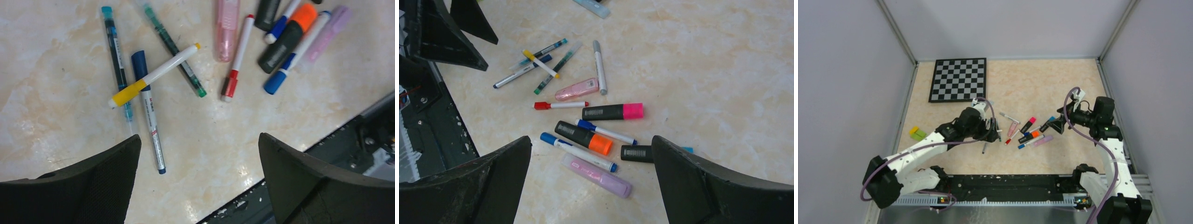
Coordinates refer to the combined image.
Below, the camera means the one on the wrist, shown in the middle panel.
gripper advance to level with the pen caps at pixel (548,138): 11.3 centimeters.
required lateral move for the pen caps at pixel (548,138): Left.
